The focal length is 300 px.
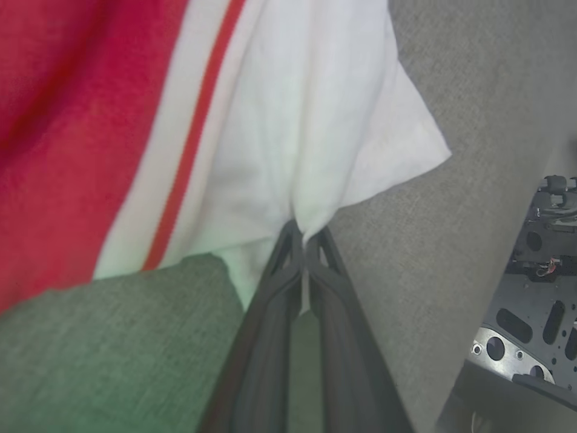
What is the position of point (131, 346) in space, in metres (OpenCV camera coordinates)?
(-0.043, 0.035, 0.085)

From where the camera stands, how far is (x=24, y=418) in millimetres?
79

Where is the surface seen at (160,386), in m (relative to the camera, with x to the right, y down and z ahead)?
(-0.035, 0.047, 0.087)

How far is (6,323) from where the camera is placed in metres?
0.079

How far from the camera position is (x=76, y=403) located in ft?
0.269

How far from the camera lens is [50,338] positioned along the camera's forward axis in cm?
8.1

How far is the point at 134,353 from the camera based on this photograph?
85mm

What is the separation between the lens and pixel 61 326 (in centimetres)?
8.2

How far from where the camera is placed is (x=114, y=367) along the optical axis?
84 millimetres

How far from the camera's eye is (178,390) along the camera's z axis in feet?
0.289

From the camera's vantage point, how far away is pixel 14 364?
0.259ft
